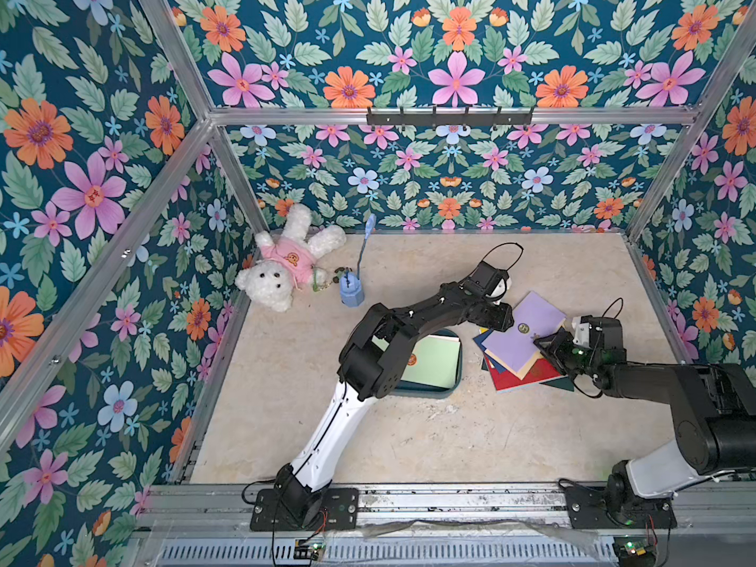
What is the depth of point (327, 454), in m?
0.633
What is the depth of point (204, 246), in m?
0.981
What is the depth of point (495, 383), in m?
0.910
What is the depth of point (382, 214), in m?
1.207
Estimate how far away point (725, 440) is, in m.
0.452
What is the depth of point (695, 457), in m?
0.471
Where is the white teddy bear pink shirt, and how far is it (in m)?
(281, 266), 1.019 m
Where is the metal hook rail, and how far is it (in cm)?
(465, 118), 93.9 cm
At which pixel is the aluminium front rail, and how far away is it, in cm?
(512, 519), 74.5 cm
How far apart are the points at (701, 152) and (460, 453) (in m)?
0.929
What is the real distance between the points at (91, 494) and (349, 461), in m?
0.433
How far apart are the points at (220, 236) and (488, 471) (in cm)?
89.2
